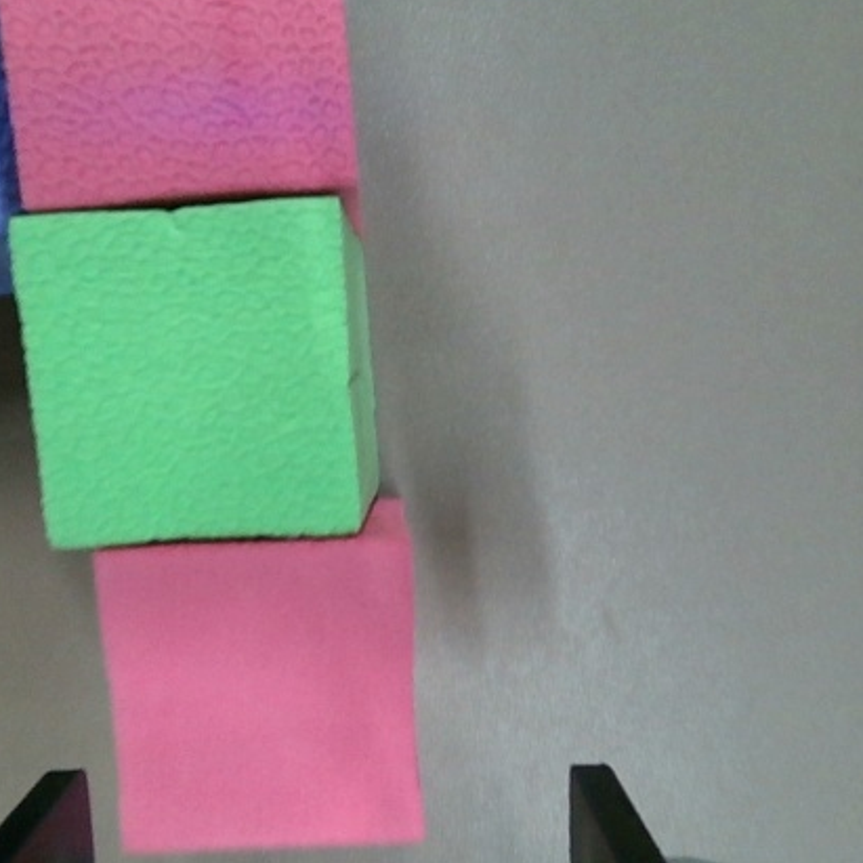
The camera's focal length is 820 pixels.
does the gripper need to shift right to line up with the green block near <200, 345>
no
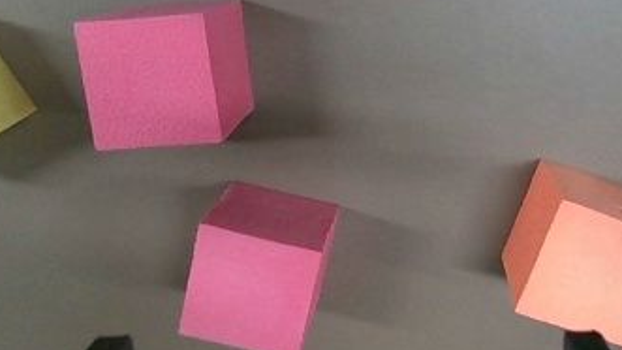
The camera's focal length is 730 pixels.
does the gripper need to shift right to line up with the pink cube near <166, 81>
no
